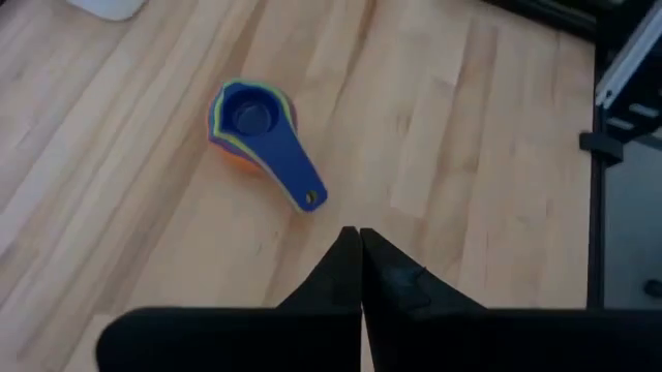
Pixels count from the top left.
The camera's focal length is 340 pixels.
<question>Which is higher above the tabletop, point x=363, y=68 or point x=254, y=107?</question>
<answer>Point x=254, y=107</answer>
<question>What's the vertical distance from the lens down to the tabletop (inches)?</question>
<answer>About 13.4 inches</answer>
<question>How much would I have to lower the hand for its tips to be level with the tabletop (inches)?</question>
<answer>About 9.2 inches</answer>
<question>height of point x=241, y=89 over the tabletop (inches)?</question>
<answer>About 2.8 inches</answer>
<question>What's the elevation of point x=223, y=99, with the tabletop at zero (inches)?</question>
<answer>About 2.7 inches</answer>
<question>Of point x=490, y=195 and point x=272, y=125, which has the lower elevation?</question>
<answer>Point x=490, y=195</answer>
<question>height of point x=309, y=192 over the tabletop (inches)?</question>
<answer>About 2.4 inches</answer>
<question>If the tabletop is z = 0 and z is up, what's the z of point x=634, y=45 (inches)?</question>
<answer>About 2.0 inches</answer>
